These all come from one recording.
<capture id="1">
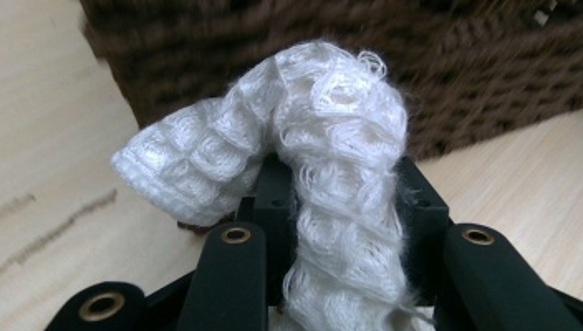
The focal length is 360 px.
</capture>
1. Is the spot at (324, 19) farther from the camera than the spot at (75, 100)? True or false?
false
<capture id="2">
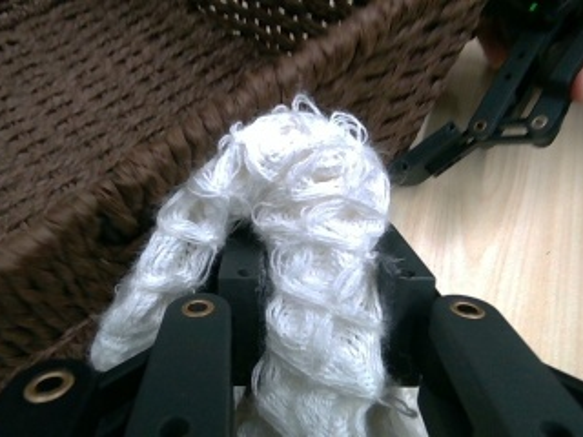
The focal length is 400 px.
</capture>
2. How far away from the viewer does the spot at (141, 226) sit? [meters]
0.073
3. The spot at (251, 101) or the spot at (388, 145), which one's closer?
spot at (251, 101)
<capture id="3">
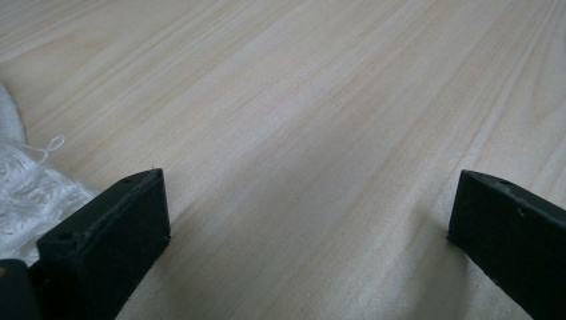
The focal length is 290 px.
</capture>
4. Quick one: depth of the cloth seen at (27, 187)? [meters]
0.071
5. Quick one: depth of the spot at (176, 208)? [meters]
0.102
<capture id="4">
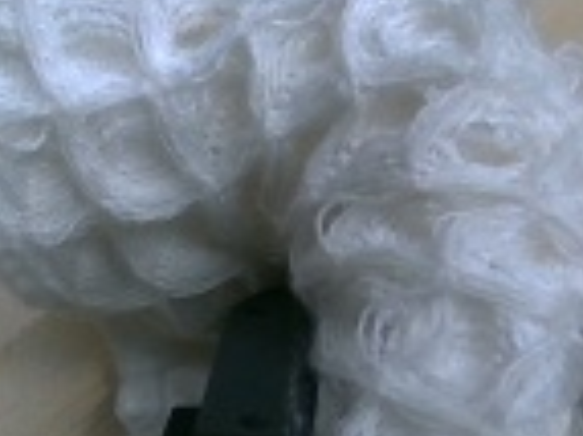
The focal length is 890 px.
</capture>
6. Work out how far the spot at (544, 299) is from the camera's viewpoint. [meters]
0.066
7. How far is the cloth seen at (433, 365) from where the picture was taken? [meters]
0.065
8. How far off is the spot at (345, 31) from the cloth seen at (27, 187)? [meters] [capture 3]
0.136
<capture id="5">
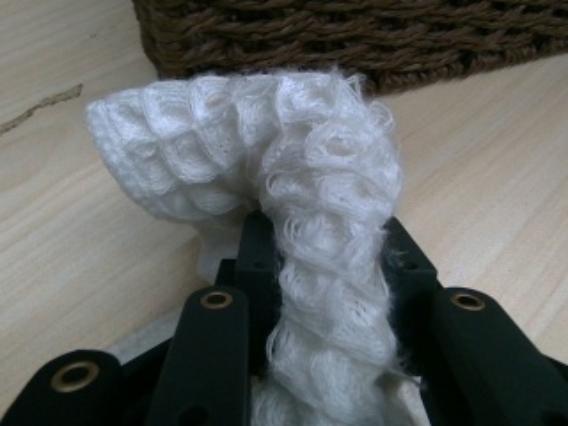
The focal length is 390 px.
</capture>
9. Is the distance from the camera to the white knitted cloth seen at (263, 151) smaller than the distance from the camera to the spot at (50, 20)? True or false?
true
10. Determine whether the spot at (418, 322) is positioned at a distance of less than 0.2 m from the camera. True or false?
true
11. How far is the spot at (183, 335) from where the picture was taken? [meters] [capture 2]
0.062
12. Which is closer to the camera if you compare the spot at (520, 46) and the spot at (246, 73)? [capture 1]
spot at (246, 73)
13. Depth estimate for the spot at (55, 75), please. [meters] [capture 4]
0.077
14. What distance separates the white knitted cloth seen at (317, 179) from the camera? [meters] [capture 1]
0.071
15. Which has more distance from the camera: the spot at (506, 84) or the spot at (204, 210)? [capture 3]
spot at (506, 84)
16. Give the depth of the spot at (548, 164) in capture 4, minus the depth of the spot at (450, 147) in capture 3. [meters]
-0.041
